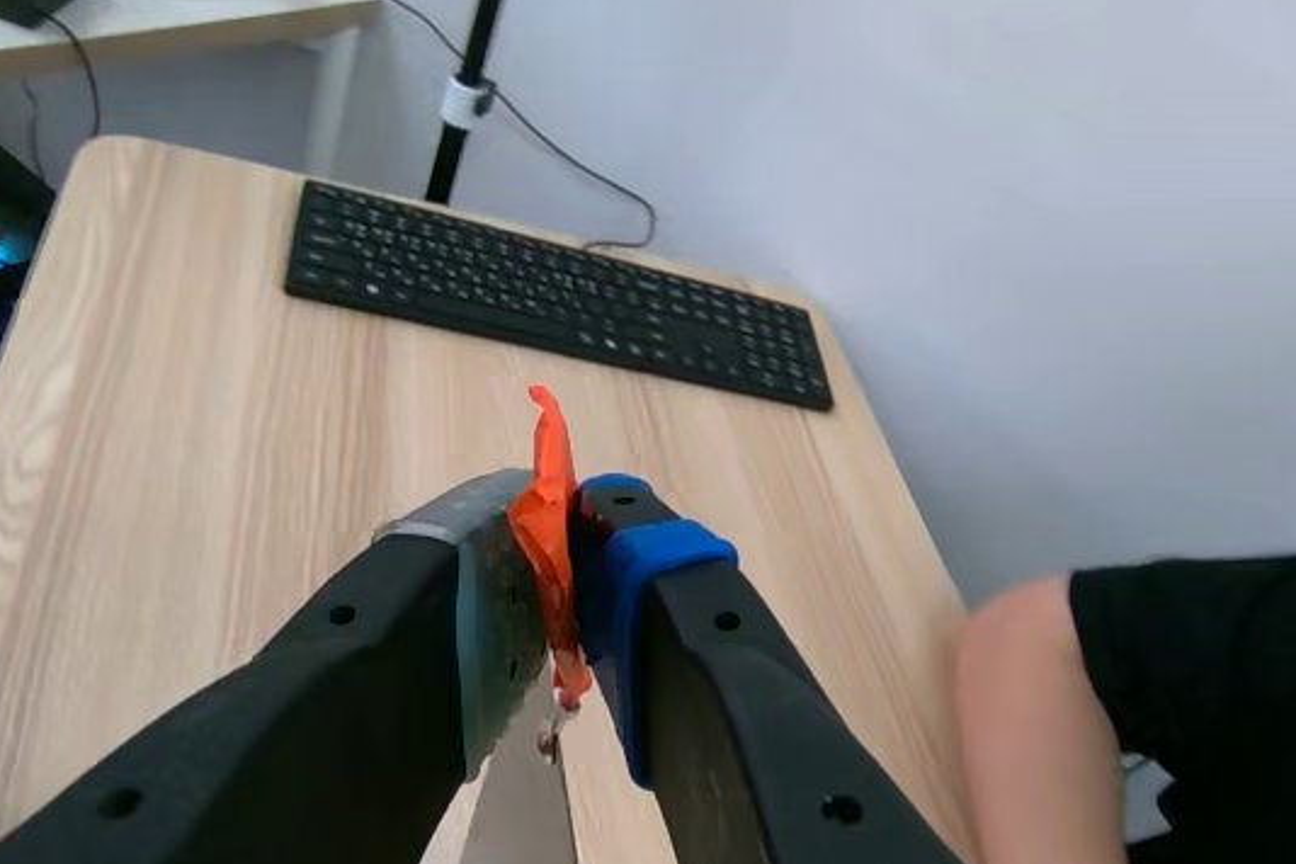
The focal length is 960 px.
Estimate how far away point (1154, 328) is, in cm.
74.1
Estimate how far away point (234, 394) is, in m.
0.538
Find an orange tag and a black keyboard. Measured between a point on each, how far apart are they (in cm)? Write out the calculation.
Orange tag: pixel (540, 510), depth ≈ 11.6 cm
Black keyboard: pixel (379, 256), depth ≈ 64.8 cm
Offset in the image plane ≈ 23.6 cm
Depth offset = 64.8 - 11.6 = 53.2 cm
Distance = sqrt(offset in the image plane^2 + depth offset^2) = sqrt(23.6^2 + 53.2^2) = 58.2 cm
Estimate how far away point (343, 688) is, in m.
0.080
